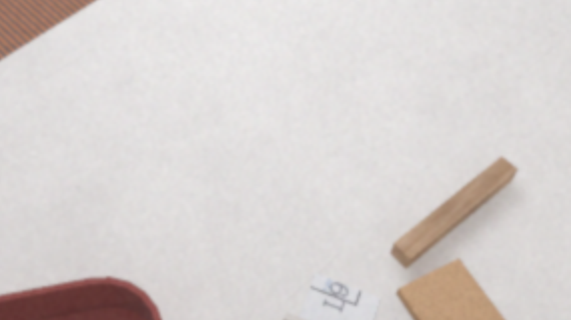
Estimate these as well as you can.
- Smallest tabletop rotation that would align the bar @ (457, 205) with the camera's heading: 45°
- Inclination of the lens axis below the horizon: 56°
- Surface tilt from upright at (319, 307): 90°
